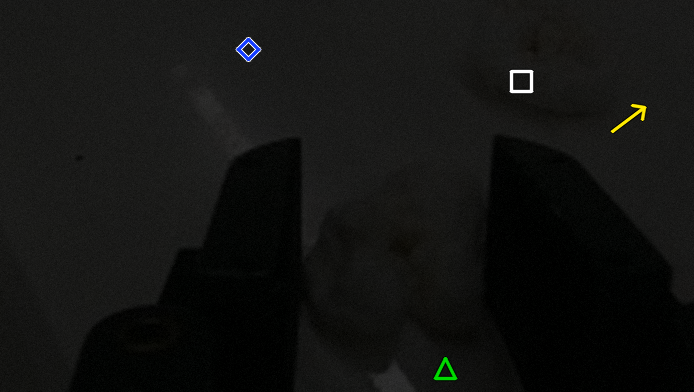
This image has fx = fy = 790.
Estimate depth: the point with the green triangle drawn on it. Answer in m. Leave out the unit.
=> 0.105
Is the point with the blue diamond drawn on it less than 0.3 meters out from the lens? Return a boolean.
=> true
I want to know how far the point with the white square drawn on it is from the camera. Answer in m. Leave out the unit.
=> 0.122
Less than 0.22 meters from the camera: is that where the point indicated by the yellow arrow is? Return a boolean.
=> true
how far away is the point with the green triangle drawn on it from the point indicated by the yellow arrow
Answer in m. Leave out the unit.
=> 0.055
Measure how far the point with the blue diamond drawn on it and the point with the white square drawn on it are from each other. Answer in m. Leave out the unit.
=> 0.046
